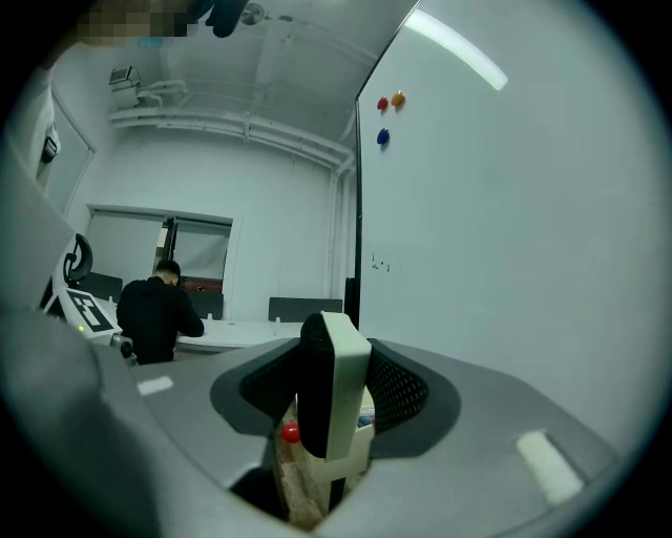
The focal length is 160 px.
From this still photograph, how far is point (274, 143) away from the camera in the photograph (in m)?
1.531

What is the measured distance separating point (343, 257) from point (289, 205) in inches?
35.66

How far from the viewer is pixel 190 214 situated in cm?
129.7

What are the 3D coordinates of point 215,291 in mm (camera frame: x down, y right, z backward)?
(291, -1351, -1535)

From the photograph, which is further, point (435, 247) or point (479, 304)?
point (435, 247)

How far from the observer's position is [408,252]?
0.554 feet

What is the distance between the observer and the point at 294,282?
1685 millimetres

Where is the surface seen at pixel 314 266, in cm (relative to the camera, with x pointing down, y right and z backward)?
(0.6, -24.1, -179.9)

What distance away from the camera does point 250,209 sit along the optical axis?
154.8 centimetres

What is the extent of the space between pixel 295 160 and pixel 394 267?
87.40 inches

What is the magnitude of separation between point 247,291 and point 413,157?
5.485 ft

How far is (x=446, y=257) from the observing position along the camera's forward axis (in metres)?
0.123

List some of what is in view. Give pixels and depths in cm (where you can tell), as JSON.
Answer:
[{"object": "eraser", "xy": [331, 390], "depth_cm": 7.1}, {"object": "box", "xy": [363, 446]}]

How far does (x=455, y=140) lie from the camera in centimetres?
10.6

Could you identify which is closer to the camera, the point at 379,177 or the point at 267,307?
the point at 379,177

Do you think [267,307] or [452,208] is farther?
[267,307]

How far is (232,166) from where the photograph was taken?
1.479m

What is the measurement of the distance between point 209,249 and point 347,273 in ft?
5.388
